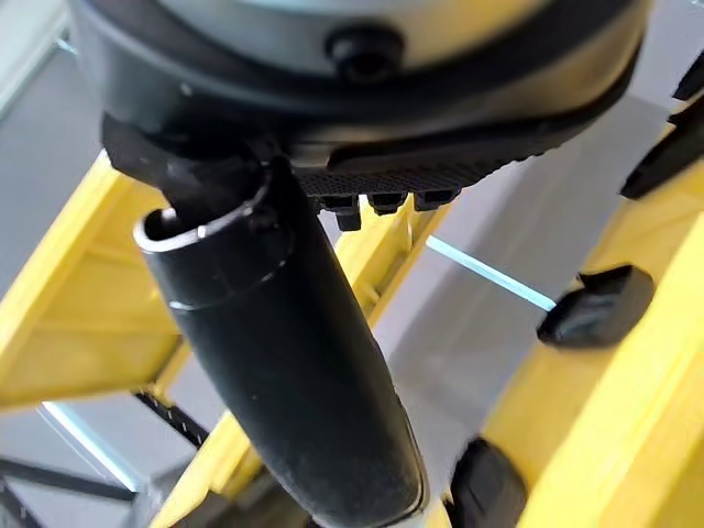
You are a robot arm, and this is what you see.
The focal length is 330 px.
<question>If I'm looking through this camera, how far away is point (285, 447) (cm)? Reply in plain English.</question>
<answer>Point (285, 447) is at a depth of 7.5 cm.</answer>
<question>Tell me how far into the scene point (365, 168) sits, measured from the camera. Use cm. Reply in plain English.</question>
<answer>Measured from the camera, point (365, 168) is 7.1 cm away.</answer>
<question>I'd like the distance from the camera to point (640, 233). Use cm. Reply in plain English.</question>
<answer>The camera sees point (640, 233) at a depth of 59.3 cm.</answer>
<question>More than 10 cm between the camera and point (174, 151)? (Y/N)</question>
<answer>N</answer>
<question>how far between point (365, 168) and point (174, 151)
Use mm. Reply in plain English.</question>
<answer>In the real scene, point (365, 168) and point (174, 151) are separated by 36 mm, point to point.</answer>
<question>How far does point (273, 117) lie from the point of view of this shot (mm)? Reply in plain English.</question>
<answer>The camera sees point (273, 117) at a depth of 54 mm.</answer>
